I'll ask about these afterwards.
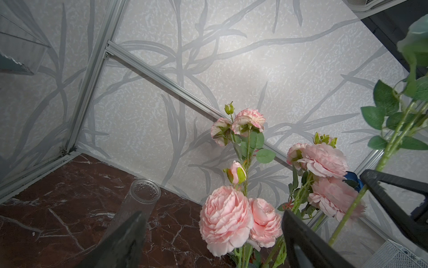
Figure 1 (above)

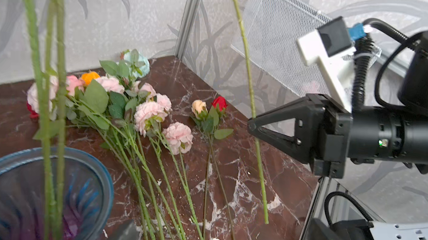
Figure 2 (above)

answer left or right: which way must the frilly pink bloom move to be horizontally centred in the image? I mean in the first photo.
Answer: left
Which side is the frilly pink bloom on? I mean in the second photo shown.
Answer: left
